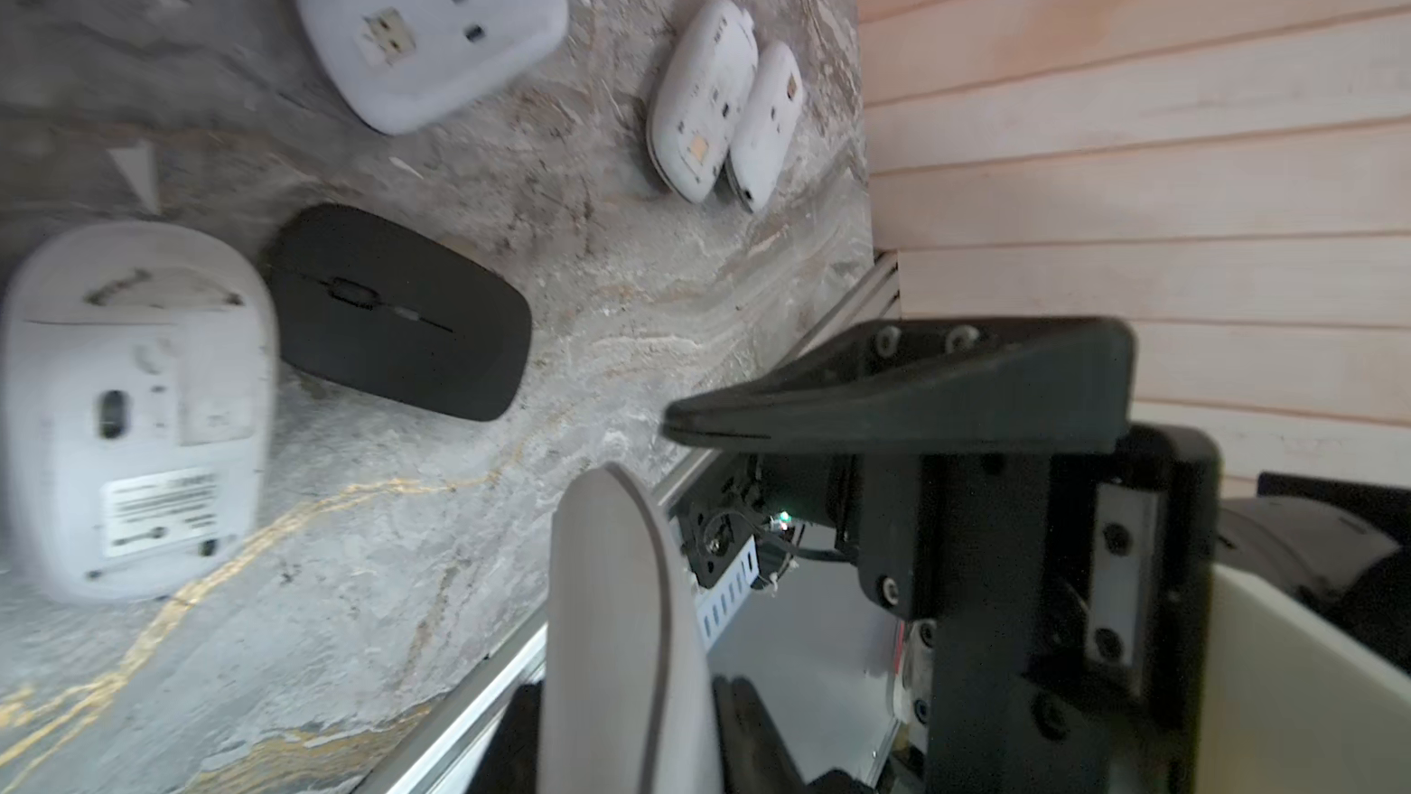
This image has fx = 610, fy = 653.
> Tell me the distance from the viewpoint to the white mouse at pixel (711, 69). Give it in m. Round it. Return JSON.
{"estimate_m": 0.33}
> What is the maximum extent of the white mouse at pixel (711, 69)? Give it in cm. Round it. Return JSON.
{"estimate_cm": 11}
